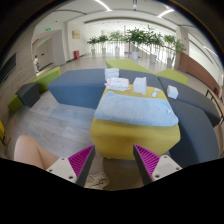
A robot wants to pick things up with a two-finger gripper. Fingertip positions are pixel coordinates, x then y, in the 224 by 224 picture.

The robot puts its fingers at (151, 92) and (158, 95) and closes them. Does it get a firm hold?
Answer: Yes

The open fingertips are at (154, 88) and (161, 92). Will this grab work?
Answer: No

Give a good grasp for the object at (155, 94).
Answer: [[151, 91], [158, 94]]

